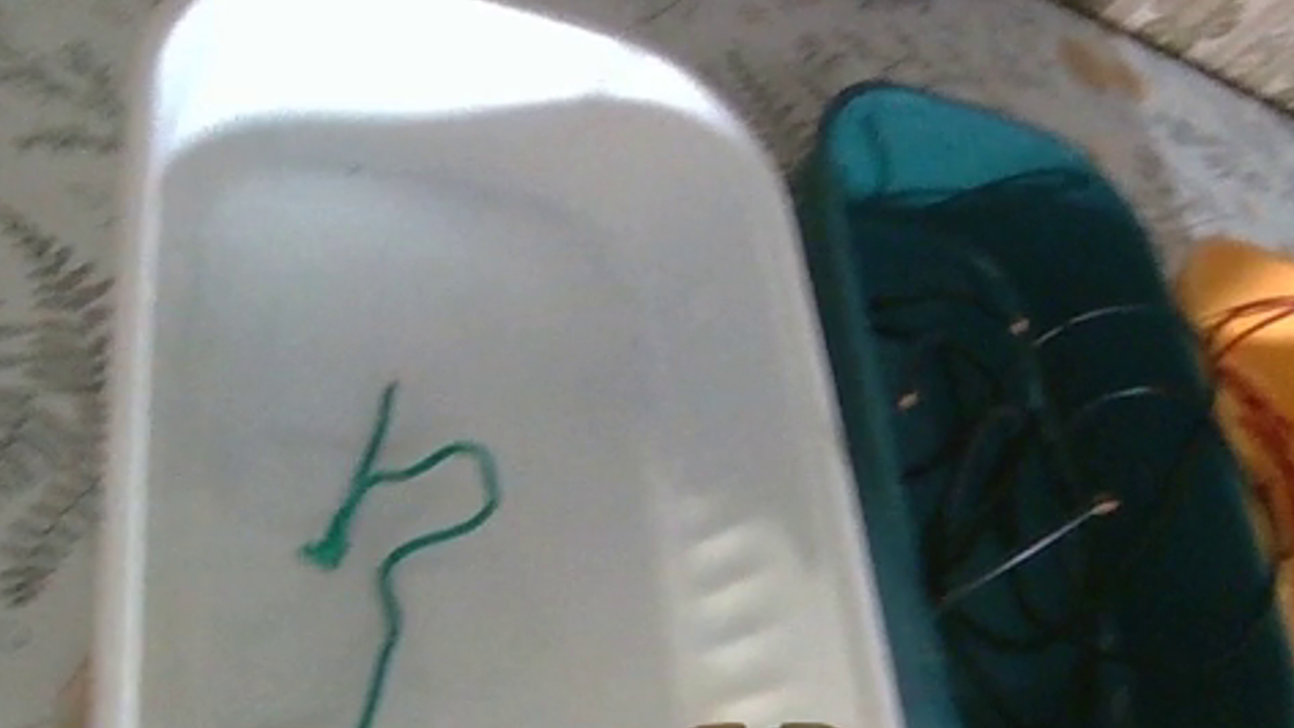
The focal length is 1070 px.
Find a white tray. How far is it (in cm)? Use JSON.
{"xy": [474, 201], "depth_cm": 32.0}
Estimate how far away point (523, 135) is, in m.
0.313
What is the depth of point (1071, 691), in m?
0.373
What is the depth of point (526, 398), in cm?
30.4
